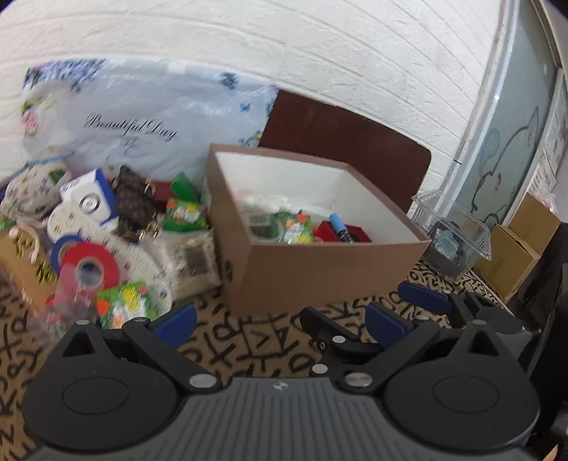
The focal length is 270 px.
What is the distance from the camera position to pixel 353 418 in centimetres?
4.6

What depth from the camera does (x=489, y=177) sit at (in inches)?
34.17

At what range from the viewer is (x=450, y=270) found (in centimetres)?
51.8

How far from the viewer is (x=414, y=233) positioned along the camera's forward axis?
0.397 meters

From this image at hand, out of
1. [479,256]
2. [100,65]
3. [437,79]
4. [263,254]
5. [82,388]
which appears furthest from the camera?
[437,79]

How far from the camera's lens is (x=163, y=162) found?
429 mm

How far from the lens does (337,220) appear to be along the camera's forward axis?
441 millimetres

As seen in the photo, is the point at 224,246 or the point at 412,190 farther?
the point at 412,190

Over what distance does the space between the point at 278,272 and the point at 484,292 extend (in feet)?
1.996

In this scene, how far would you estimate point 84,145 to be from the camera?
1.150 ft

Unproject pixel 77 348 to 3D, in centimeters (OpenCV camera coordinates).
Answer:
(-7.4, 4.0, 6.9)

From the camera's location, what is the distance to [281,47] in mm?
394

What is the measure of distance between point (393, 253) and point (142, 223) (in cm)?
33.0

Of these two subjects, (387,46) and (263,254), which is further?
(387,46)

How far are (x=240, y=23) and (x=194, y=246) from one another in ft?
1.283

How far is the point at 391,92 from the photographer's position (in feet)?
1.721

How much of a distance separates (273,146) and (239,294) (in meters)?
0.319

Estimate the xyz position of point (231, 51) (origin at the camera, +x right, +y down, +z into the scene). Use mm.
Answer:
(-85, -332, 373)

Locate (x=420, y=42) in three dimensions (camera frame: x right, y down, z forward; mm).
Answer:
(356, -502, 452)

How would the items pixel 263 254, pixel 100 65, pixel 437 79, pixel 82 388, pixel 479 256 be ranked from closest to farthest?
pixel 82 388 < pixel 263 254 < pixel 100 65 < pixel 479 256 < pixel 437 79

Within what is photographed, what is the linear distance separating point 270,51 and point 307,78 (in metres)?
0.095

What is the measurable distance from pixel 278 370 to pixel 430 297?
16.9 cm
